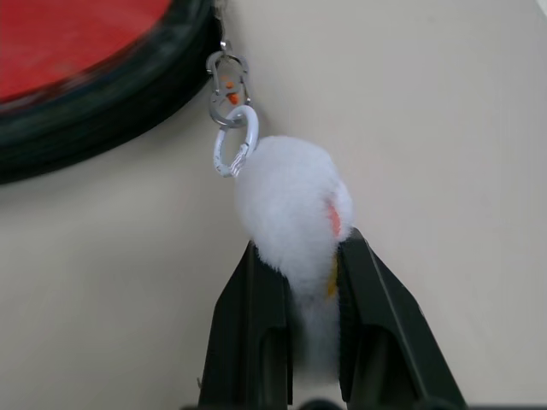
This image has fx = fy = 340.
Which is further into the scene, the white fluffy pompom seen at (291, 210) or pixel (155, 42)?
Pixel (155, 42)

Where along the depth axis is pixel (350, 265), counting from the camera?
Approx. 2.6 in

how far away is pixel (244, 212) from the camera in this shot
Approx. 3.0 in

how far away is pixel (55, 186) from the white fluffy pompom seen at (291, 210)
Approx. 4.1 in

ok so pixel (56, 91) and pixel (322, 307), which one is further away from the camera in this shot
Pixel (56, 91)

